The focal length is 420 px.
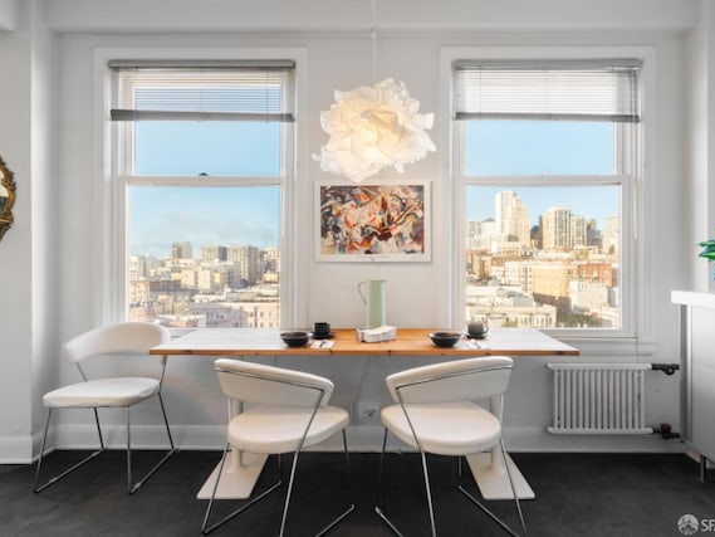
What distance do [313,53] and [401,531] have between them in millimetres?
2851

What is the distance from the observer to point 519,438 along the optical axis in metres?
2.81

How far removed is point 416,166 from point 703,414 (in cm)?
218

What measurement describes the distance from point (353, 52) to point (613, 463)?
3.13m

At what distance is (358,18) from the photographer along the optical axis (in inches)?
109

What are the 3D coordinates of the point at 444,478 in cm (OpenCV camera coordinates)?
(50, 120, 242)

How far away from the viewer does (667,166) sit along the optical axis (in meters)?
2.81

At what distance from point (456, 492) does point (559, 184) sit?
6.79 feet

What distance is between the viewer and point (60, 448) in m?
2.84

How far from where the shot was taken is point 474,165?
9.61 feet

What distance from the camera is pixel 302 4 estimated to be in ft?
9.14

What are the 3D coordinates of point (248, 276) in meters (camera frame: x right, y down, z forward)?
(-0.77, 0.05, 3.00)

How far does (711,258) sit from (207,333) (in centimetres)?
291

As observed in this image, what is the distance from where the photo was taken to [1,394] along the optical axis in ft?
8.89

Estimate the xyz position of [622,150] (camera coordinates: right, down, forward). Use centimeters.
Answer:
(182, -81, 290)

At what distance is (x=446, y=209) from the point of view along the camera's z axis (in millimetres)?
2826

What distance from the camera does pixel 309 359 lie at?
2.85 m

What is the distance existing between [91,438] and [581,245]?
141 inches
